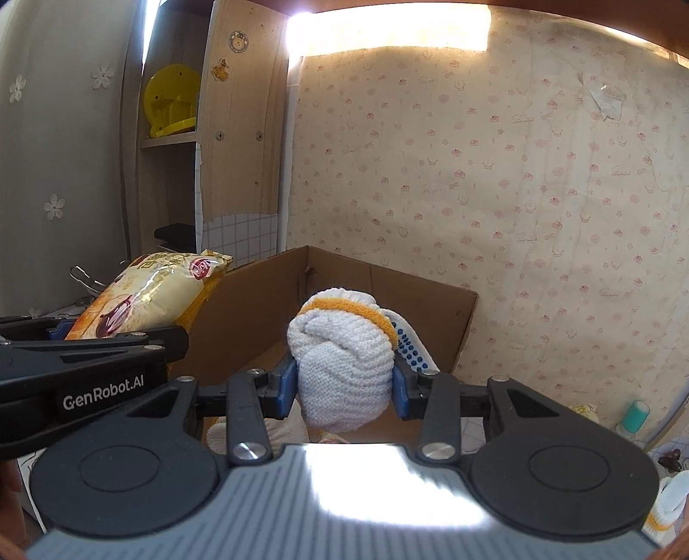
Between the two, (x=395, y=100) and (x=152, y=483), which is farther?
(x=395, y=100)

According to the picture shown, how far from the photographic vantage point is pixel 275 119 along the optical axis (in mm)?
393

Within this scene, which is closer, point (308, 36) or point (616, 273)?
point (616, 273)

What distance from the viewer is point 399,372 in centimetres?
11.3

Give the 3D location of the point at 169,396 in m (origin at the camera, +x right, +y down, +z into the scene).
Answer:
(-0.051, 0.033, 0.079)

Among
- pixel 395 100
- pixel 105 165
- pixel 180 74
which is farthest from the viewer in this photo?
pixel 180 74

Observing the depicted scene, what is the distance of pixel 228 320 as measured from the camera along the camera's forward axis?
31.8cm

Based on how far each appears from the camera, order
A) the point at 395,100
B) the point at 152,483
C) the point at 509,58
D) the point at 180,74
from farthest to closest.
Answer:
1. the point at 180,74
2. the point at 395,100
3. the point at 509,58
4. the point at 152,483

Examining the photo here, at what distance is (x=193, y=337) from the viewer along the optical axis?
0.883 feet

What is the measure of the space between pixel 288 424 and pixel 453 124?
0.325 metres

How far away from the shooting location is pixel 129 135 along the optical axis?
1.290 feet

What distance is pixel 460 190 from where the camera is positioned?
309 mm

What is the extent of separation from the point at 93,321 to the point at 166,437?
0.112 metres

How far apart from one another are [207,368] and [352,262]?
0.681 ft

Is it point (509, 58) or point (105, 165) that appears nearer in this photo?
point (509, 58)

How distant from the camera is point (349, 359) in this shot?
0.384 ft

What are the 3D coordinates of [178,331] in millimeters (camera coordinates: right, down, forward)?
(-82, 25, 142)

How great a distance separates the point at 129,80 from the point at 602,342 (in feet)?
2.390

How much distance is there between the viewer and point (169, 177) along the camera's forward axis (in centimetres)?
47.8

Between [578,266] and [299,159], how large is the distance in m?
0.362

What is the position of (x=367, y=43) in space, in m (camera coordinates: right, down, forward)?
(0.027, -0.285, 0.310)

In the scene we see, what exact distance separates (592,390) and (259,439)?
1.275ft

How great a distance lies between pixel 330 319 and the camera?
0.425 feet
